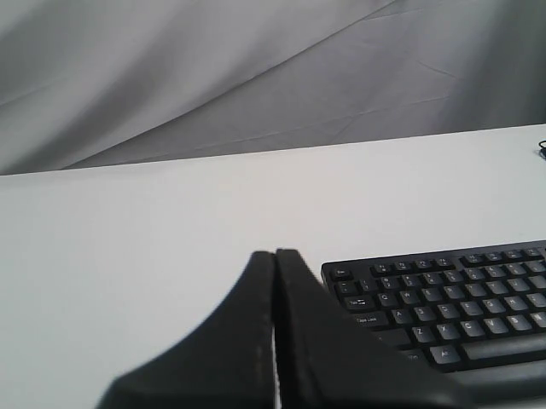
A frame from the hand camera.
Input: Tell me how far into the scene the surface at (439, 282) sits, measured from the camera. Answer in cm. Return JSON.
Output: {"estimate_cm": 35.8}
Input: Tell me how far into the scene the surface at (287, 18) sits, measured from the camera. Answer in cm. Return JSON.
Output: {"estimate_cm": 83.2}
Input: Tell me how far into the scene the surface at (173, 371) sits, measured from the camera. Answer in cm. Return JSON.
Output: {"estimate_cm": 6.1}
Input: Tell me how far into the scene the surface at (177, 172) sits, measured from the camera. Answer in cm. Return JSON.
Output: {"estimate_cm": 59.6}
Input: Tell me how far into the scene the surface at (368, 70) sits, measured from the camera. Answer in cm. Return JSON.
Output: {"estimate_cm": 94.1}
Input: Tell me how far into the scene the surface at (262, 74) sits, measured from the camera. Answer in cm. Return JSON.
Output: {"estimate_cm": 89.2}
